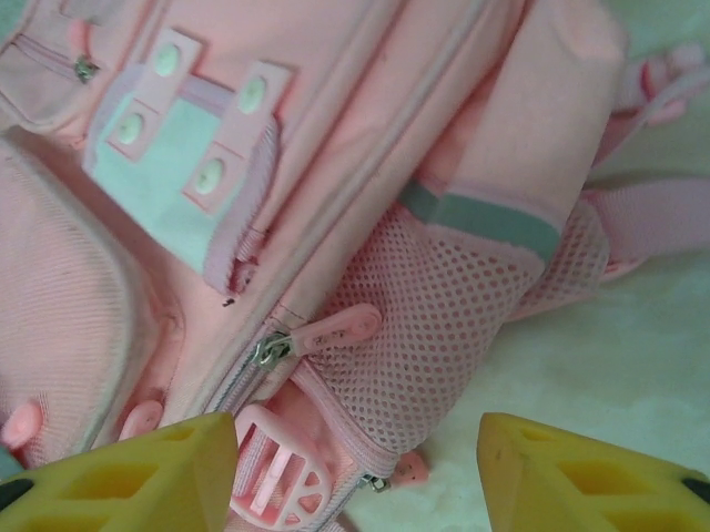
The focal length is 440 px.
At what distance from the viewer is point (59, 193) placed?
0.666ft

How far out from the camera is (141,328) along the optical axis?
163mm

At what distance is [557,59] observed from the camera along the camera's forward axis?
5.12 inches

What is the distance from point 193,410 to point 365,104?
0.12 metres

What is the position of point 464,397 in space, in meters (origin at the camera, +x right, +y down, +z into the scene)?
(0.044, 0.051, 0.174)

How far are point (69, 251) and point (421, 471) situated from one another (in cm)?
17.7

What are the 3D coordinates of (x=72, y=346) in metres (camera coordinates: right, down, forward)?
(-0.114, 0.031, 0.175)

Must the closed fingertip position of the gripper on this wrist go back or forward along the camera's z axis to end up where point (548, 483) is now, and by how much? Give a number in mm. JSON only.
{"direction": "back", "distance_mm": 31}

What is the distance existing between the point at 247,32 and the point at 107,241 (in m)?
0.10

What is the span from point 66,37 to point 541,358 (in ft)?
0.94

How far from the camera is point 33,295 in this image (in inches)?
7.54

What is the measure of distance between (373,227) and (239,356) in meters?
0.06

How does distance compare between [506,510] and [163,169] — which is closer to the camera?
[506,510]

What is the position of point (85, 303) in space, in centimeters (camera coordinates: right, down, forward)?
(-11.1, 1.3, 17.8)

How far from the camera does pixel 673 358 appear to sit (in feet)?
0.49

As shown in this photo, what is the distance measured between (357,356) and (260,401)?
0.122 ft

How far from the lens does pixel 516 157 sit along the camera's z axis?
128 millimetres

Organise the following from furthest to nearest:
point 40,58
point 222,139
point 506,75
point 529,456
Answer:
point 40,58 > point 222,139 > point 506,75 > point 529,456

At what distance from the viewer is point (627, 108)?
0.17 m

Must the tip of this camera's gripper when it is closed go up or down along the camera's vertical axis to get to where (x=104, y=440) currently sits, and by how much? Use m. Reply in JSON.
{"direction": "down", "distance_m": 0.028}

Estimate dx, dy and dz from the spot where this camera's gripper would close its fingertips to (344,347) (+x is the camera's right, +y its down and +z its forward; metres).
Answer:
(-0.004, -0.011, 0.047)

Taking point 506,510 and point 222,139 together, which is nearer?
point 506,510

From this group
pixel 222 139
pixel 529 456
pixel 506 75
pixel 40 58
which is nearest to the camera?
pixel 529 456

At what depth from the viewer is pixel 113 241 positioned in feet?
0.60

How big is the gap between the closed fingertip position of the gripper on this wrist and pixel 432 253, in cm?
6.1

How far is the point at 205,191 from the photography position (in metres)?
0.16

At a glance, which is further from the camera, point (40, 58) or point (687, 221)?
point (40, 58)
